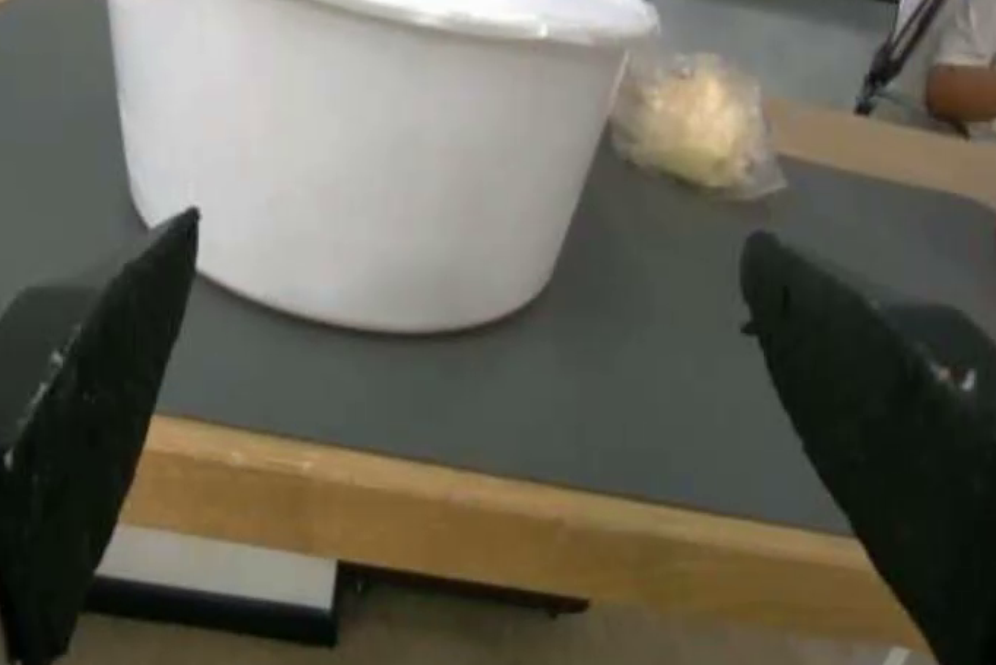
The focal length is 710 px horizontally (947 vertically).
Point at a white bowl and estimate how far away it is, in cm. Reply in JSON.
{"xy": [354, 91], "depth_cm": 21.7}
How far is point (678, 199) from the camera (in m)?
0.452
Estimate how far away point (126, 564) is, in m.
1.101
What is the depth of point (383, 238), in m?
0.243
